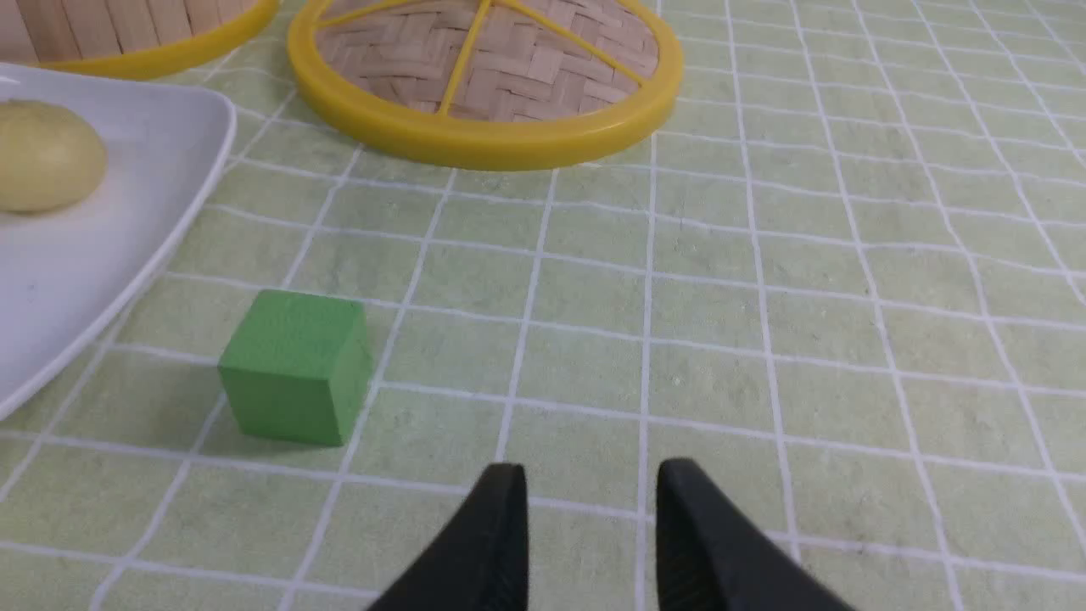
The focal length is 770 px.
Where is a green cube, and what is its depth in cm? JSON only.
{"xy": [298, 367], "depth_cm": 23.0}
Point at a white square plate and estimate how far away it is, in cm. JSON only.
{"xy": [103, 254], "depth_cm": 30.2}
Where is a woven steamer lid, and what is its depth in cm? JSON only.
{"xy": [484, 75], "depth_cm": 38.9}
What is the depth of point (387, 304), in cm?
30.1
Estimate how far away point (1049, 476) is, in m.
0.27
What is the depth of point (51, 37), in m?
0.37
